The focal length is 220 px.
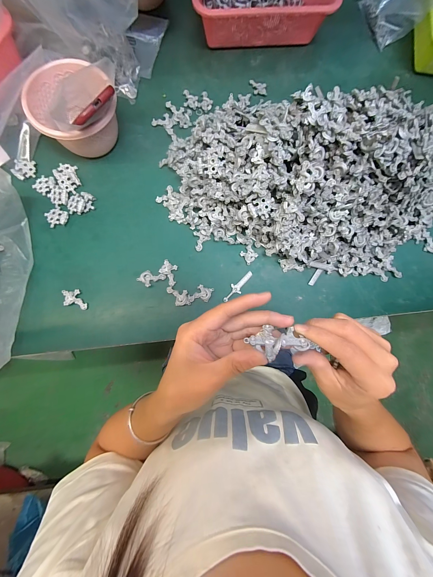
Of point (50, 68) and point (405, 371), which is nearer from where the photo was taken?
point (50, 68)

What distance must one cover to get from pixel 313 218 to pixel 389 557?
395mm

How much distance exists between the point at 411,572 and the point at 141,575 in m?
0.185

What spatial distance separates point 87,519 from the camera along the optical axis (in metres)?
0.199

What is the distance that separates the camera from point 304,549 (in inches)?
6.25

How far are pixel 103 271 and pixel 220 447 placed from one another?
35.3 cm

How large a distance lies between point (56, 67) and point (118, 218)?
10.57 inches

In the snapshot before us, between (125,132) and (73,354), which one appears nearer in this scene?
(125,132)

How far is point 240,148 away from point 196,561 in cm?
47.7

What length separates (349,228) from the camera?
0.395 m

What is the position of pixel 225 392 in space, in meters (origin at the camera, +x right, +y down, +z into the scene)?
(0.013, 0.155, 0.324)

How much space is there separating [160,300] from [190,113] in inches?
16.11

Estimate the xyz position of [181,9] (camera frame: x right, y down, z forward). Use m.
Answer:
(-0.079, -0.632, 0.493)

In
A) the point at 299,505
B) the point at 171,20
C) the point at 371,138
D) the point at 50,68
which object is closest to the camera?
the point at 299,505

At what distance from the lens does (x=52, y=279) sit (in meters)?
0.400

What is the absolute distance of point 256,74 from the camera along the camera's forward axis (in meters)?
0.498

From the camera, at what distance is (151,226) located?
0.437 meters

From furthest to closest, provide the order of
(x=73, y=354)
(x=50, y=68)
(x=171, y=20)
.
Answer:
(x=73, y=354), (x=171, y=20), (x=50, y=68)

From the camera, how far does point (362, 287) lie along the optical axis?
0.429 m

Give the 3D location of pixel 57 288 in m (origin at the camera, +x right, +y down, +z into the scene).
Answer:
(-0.293, -0.001, 0.399)

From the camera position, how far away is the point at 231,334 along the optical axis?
0.679 feet

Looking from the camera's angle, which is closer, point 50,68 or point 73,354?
point 50,68

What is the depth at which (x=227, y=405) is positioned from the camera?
28.1cm
